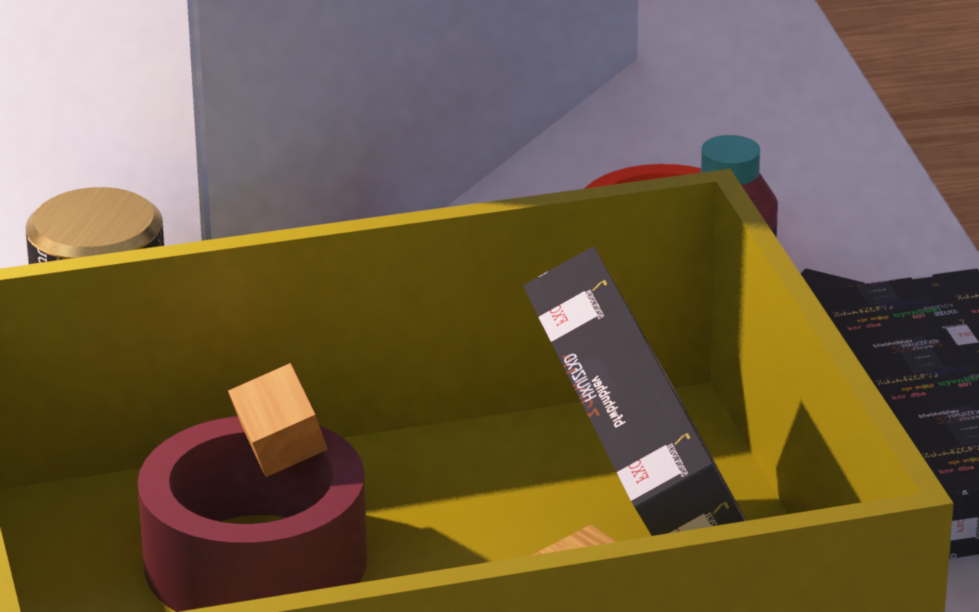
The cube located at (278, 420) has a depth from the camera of 1.56 m.
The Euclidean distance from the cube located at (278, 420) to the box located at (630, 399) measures 0.18 m.
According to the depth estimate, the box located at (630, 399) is 1.47 m from the camera.
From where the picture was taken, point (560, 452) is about 1.67 m away.
